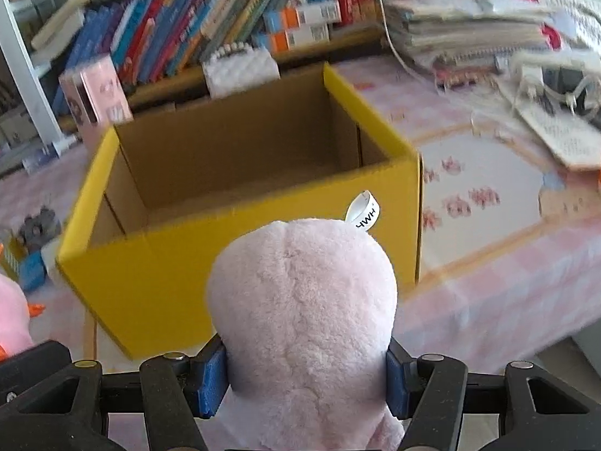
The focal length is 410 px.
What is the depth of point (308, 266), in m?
0.12
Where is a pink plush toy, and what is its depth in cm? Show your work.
Position in the image: (302, 297)
Endpoints: (223, 339), (390, 338)
Size in the image = √((390 − 223)² + (339 − 338)²) = 167 px
True size ≈ 5.0 cm
Depth = focal length × true size / size in the image = 410 × 5.0 / 167 = 12.3 cm
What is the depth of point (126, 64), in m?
0.71
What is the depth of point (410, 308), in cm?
30.3
